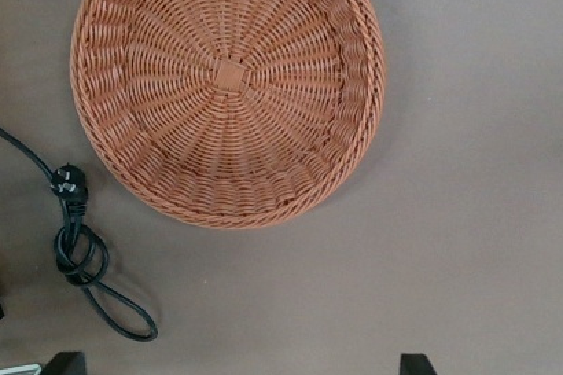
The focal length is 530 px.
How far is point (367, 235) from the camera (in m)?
0.593
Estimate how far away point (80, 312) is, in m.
0.641
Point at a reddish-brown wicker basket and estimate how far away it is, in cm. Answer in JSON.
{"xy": [230, 74], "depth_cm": 53.4}
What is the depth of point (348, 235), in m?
0.594
